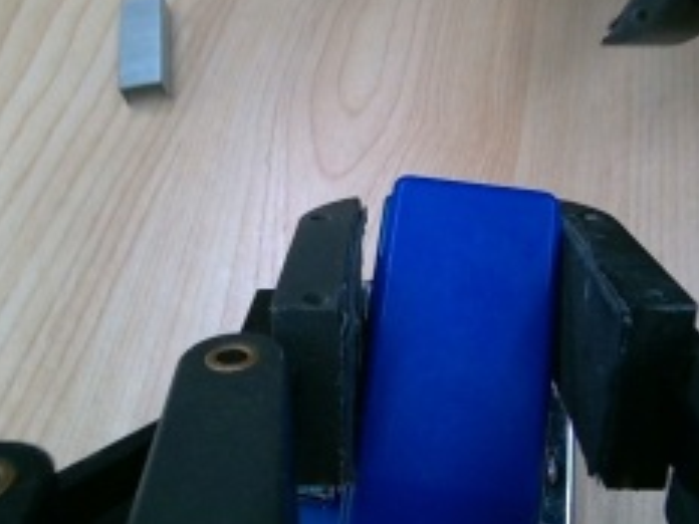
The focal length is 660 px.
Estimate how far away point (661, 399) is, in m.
0.074
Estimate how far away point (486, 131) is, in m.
0.178
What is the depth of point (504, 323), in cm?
8.6
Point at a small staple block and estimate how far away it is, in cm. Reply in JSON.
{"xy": [140, 40], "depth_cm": 18.8}
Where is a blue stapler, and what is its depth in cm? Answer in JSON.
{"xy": [456, 380], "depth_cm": 8.5}
